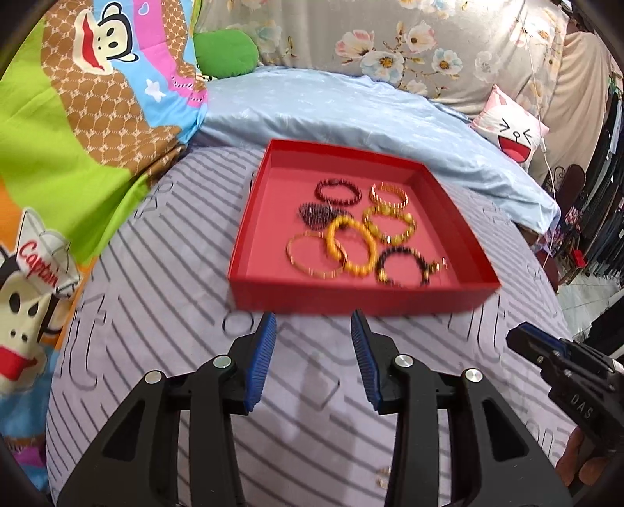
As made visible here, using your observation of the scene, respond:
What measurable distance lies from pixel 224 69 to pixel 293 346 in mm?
1046

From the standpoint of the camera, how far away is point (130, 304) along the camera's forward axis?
168 mm

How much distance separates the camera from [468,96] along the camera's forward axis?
0.875 metres

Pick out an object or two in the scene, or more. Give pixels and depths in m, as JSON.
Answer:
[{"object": "shallow red cardboard tray", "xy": [351, 300], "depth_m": 0.174}]

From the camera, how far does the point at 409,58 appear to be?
2.687ft

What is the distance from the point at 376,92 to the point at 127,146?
95.3 centimetres

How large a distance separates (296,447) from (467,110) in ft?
4.836

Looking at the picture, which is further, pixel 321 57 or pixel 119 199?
pixel 321 57

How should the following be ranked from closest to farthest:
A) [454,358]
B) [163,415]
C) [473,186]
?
[163,415], [454,358], [473,186]

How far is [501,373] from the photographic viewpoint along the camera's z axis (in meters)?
0.167

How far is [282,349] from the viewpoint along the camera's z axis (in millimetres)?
173

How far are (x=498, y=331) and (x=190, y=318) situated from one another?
31.4 cm

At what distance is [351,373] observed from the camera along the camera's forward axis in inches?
6.54

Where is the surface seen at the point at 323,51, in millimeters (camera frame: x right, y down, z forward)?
(54, -965, 842)

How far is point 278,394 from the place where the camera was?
0.149 metres

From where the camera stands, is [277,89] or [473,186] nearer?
[473,186]

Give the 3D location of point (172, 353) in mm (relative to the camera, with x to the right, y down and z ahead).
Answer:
(-108, 77, 153)

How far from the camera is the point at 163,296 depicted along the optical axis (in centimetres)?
18.2
